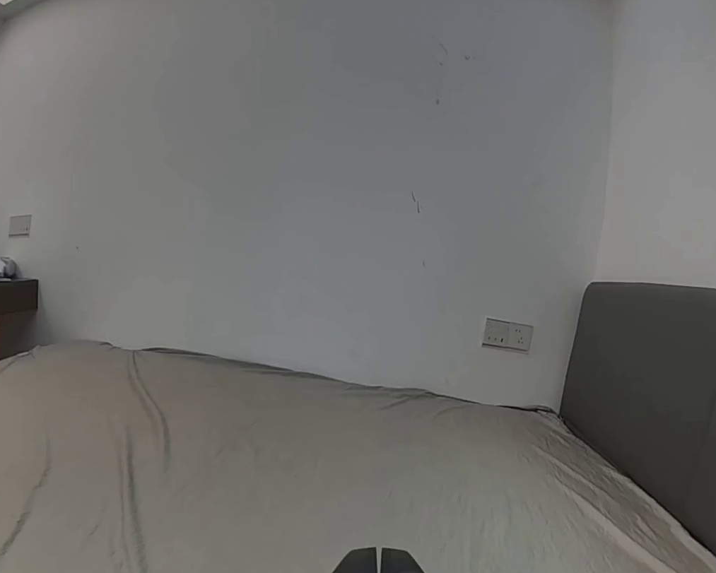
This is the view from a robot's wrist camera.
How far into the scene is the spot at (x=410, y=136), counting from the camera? 135.9 cm.
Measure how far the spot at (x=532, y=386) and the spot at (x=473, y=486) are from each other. 73.7 cm.
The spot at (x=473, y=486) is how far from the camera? 70.6 cm.
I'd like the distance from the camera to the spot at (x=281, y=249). 140.0 cm.
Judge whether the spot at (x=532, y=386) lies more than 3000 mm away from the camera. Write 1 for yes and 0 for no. 0
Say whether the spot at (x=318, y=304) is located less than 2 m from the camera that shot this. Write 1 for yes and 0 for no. 1
